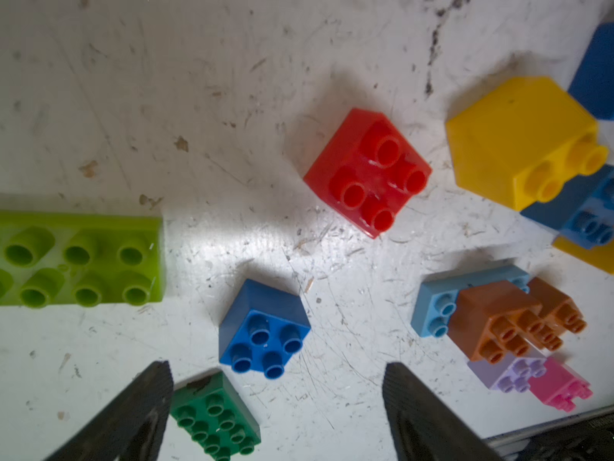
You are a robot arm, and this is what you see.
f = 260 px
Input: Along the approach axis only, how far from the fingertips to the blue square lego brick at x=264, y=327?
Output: 1.4 cm
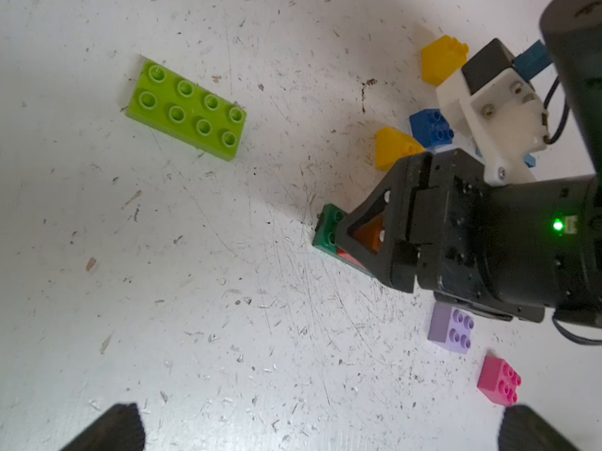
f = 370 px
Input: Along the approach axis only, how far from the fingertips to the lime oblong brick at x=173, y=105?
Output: 15.4 cm
